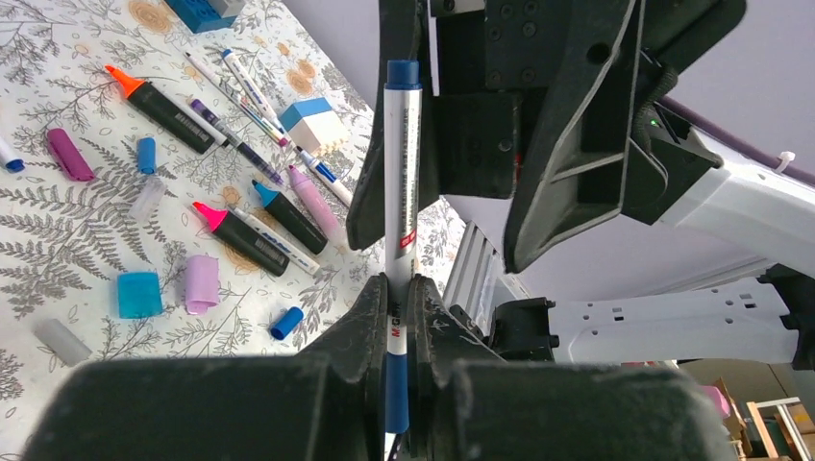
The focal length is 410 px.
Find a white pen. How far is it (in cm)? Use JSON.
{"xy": [304, 261], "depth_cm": 41.7}
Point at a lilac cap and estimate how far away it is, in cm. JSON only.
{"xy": [202, 264], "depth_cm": 32.7}
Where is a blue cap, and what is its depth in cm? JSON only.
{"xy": [281, 328], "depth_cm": 36.0}
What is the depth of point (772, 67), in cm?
51.0
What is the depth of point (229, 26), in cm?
49.9
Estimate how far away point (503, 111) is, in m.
0.187
